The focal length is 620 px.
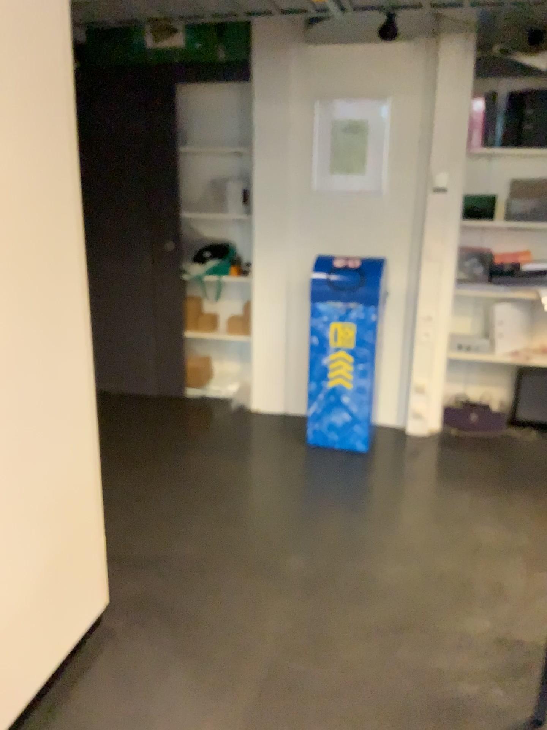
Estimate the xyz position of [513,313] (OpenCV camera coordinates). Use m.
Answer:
(1.45, -0.30, 3.77)

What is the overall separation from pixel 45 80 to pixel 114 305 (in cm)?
275

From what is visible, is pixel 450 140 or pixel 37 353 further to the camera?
pixel 450 140

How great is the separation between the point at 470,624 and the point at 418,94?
266cm

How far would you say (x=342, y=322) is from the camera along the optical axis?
3.30 meters

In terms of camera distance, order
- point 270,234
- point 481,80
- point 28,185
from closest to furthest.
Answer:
point 28,185 < point 481,80 < point 270,234

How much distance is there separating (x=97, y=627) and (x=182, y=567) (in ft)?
1.38

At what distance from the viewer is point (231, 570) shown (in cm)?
241

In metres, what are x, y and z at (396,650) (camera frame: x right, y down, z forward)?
(0.39, 0.93, 2.01)

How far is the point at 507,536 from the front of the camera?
2674 millimetres

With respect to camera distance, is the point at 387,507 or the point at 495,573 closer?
the point at 495,573

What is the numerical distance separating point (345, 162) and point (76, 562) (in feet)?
8.61

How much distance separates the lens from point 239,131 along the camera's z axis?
3982 mm

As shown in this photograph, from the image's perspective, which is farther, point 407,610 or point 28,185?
point 407,610

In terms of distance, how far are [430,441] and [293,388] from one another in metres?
0.92

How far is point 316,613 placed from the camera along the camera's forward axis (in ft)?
7.15

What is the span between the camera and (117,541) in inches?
101

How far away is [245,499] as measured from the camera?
9.73 feet

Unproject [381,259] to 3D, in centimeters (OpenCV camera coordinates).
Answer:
(60, -58, 347)

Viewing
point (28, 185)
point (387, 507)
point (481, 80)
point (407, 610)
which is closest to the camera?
point (28, 185)

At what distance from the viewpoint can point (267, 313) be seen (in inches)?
154

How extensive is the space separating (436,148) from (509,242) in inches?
30.9

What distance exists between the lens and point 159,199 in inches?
156
